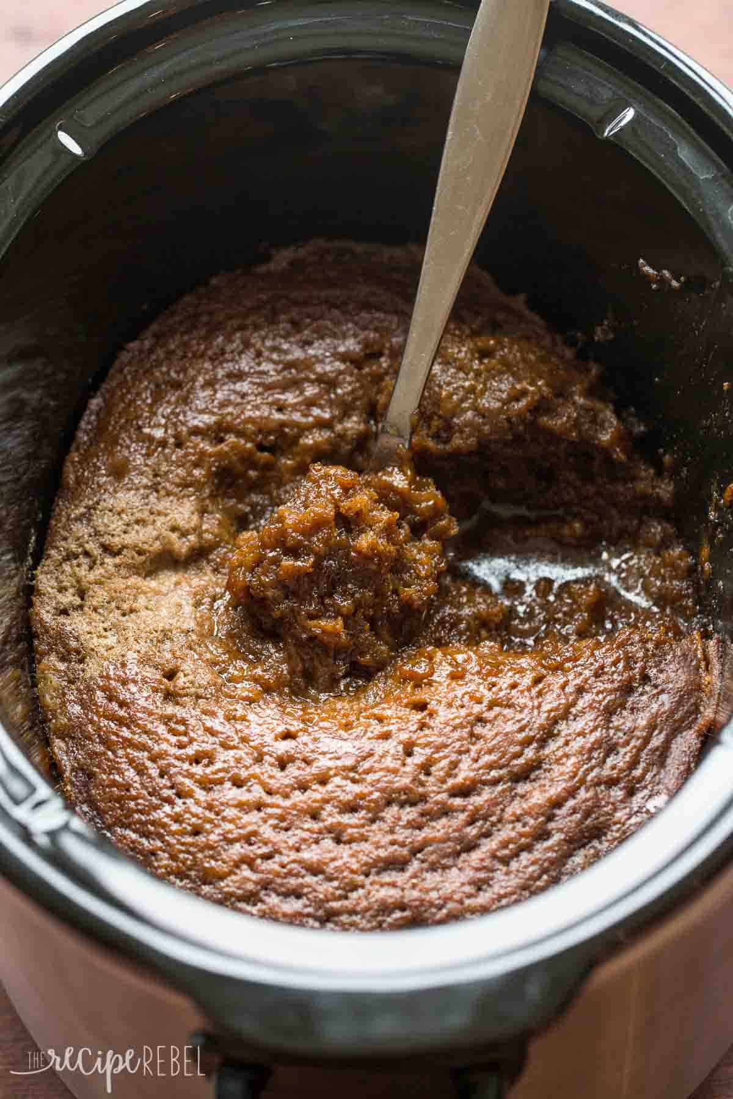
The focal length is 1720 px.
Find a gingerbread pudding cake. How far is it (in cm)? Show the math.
Location: (367, 604)
Edges: (104, 389), (642, 823)
Span in pixels = √((642 − 104)² + (823 − 389)²) = 691 px
Physical span ≈ 21.0 cm
Distance = focal length × physical span ÷ span in pixels = 1720 × 21.0 ÷ 691 = 52.3 cm
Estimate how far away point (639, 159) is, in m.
0.508
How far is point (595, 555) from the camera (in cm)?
57.4
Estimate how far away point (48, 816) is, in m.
0.398
